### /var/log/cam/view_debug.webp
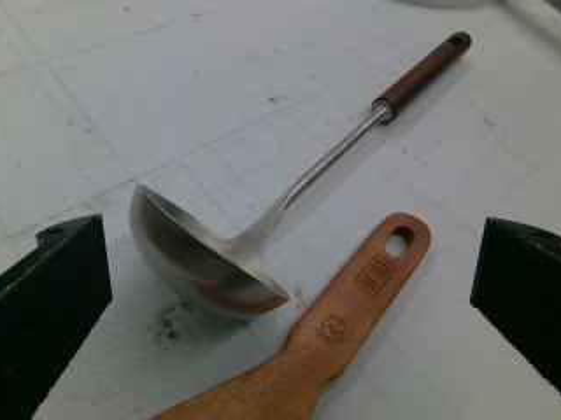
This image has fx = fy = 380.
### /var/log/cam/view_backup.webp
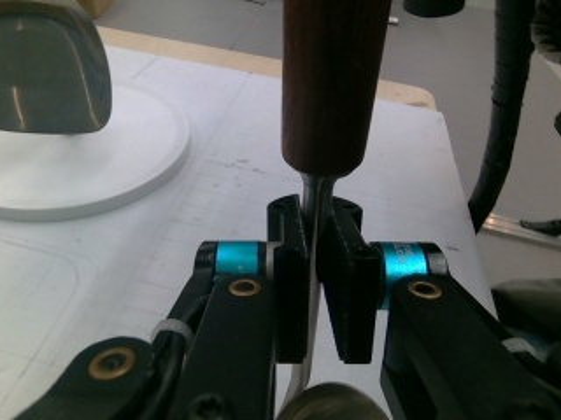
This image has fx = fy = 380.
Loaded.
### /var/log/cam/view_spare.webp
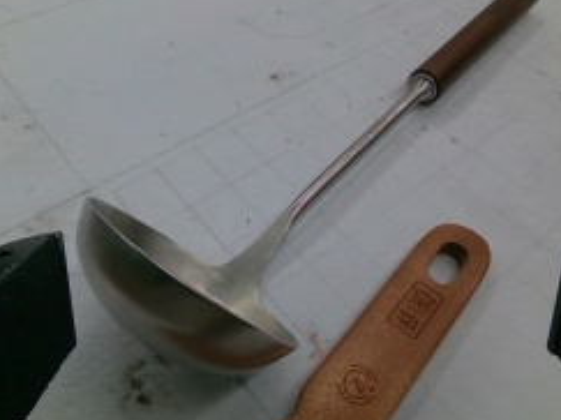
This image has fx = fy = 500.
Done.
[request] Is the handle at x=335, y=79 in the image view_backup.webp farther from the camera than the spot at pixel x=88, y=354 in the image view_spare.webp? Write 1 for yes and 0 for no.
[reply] 0
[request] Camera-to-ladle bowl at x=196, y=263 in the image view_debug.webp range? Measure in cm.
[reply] 11.4
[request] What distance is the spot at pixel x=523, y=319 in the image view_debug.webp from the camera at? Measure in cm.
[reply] 8.3
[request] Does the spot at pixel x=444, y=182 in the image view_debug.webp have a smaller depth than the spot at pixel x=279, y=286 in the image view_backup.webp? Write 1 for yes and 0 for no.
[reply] 0
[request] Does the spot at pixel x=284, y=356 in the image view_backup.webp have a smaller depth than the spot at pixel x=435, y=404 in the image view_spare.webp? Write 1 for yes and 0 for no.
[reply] 1
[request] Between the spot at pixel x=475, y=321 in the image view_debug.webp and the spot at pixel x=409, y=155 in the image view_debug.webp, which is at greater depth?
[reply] spot at pixel x=409, y=155 in the image view_debug.webp
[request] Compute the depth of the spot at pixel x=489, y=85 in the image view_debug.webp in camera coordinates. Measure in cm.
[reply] 29.4
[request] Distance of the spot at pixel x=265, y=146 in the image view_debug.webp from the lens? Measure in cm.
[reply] 22.4
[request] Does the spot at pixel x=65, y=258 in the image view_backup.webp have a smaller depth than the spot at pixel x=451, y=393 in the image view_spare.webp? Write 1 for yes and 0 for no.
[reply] 0
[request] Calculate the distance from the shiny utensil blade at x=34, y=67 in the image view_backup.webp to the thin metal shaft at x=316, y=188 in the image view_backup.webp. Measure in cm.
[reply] 22.7
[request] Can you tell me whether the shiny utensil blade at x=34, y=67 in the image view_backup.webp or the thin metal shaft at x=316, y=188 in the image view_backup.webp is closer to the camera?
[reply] thin metal shaft
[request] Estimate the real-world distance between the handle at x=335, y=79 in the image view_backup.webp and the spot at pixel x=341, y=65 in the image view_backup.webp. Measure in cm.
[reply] 0.3
